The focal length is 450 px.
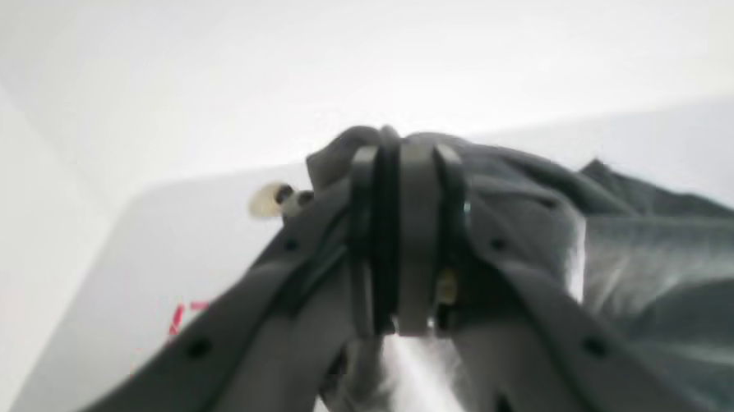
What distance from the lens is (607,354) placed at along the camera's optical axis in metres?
0.060

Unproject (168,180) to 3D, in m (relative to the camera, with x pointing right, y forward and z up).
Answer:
(-0.302, 0.709, 0.040)

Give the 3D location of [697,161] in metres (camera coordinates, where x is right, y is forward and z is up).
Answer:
(0.367, 0.466, 0.050)

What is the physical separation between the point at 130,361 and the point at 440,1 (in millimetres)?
523

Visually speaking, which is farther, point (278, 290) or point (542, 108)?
point (542, 108)

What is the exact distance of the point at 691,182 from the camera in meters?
0.447

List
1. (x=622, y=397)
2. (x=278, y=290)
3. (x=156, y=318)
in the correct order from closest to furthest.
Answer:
(x=622, y=397), (x=278, y=290), (x=156, y=318)

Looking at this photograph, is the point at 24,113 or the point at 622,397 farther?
the point at 24,113

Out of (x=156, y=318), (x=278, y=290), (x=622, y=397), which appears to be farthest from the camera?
(x=156, y=318)

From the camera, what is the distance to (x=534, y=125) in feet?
1.950

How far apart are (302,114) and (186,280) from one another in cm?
26.5

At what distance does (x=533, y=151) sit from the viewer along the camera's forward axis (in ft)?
1.820

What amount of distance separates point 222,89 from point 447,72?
0.302 meters

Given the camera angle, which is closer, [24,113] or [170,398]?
[170,398]

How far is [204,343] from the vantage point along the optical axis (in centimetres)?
6.6

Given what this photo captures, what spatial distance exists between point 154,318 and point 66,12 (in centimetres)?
37.8

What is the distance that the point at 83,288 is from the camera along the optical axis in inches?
23.00

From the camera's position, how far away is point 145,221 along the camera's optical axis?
655 millimetres

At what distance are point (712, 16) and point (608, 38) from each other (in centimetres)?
12.2

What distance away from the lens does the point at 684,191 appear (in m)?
0.439

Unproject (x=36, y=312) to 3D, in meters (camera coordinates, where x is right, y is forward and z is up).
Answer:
(-0.384, 0.550, -0.124)

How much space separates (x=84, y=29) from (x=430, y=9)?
42.2cm

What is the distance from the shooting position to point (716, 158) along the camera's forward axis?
0.461m
